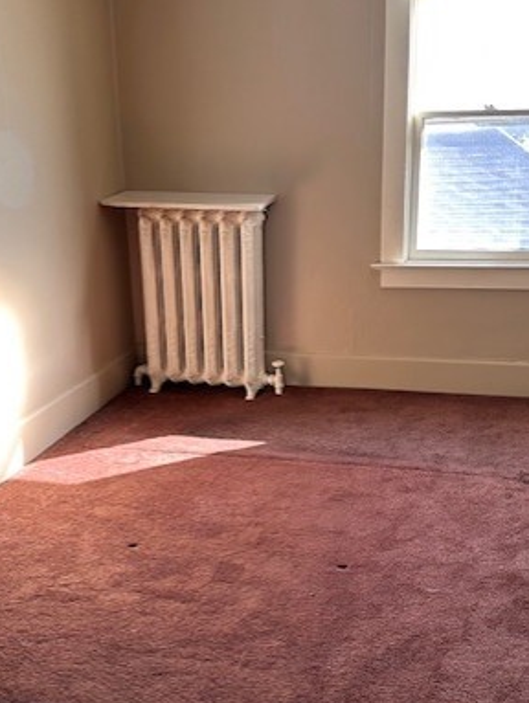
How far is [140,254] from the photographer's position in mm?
4074

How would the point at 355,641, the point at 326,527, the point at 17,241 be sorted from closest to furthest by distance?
the point at 355,641 → the point at 326,527 → the point at 17,241

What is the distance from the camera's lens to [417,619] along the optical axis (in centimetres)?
222

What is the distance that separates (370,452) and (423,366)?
0.82 meters

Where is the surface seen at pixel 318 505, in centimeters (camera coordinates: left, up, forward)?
(-19, -55, 289)

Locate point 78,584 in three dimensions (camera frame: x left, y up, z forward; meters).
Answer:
(0.55, -0.69, 2.44)

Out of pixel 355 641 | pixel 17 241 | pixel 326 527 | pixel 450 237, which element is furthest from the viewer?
pixel 450 237

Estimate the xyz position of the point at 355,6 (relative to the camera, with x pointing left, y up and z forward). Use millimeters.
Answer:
(-404, 1523, 3629)

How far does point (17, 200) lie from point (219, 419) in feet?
4.19

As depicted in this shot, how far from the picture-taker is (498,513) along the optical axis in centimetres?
280

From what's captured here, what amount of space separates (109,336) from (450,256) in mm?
1698

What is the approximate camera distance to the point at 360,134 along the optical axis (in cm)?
377

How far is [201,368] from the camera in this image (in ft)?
13.1

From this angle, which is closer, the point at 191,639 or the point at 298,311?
the point at 191,639

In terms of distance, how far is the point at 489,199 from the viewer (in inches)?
147

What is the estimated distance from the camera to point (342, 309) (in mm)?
4007

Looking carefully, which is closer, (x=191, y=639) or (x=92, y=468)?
(x=191, y=639)

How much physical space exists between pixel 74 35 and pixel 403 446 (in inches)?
88.5

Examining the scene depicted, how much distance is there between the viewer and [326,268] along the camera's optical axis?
13.0ft

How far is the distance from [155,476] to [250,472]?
366mm

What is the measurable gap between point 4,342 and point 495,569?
197 cm

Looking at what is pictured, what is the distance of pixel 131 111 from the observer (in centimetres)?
401

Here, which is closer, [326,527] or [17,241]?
[326,527]
